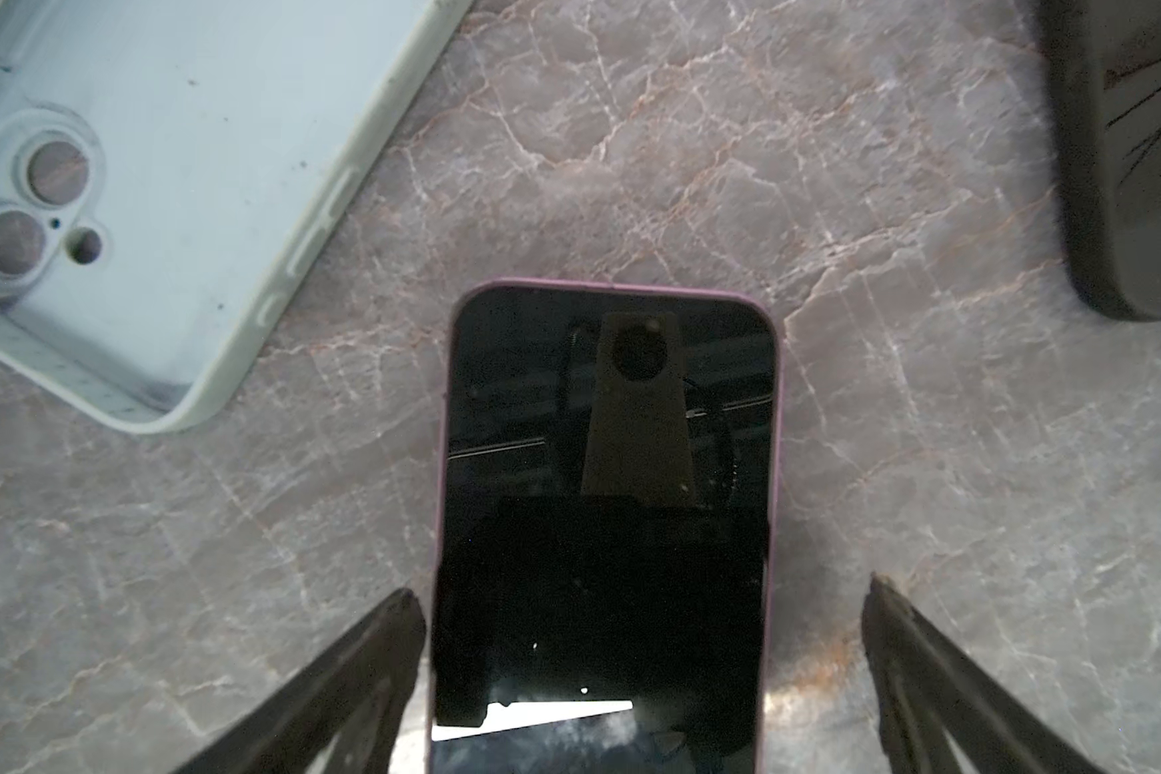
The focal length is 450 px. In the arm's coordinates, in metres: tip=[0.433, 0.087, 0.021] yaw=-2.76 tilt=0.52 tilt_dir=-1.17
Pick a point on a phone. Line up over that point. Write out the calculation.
Phone: pixel (612, 428)
Where the gripper would land: (635, 608)
Error right in the picture: about -0.005 m
Error up in the picture: about 0.036 m
Picture right, in the arm's axes = (cos(yaw), sin(yaw)) = (cos(-2.76), sin(-2.76)) = (-0.928, -0.372)
Picture up, in the arm's axes = (-sin(yaw), cos(yaw)) = (0.372, -0.928)
Move = error right * picture right + error up * picture up = -0.005 * (-0.928, -0.372) + 0.036 * (0.372, -0.928) = (0.018, -0.032) m
New position = tip + move = (0.433, 0.087) + (0.018, -0.032) = (0.451, 0.055) m
Length of the move = sqrt(0.018^2 + (-0.032)^2) = 0.037 m
Already lined up (within 0.02 m)? 0.037 >= 0.02, so no
